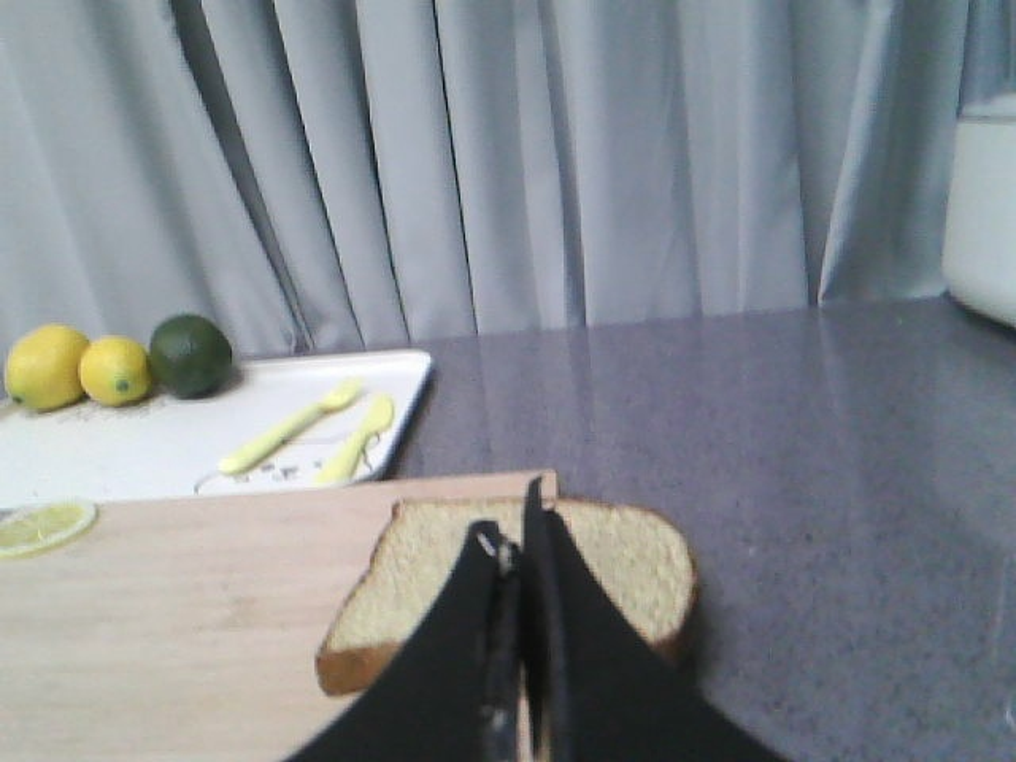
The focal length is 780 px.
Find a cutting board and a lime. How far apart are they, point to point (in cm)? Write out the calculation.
Cutting board: pixel (161, 638), depth: about 33.8 cm
Lime: pixel (188, 348), depth: about 66.5 cm
Gap in the image plane: about 17.7 cm
Depth gap = 66.5 - 33.8 = 32.7 cm
Straight-line distance = sqrt(gap in the image plane^2 + depth gap^2) = sqrt(17.7^2 + 32.7^2) = 37.2 cm
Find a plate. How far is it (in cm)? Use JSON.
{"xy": [156, 448], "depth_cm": 58.7}
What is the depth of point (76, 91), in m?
0.73
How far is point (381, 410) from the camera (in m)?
0.60
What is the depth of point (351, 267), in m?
0.79
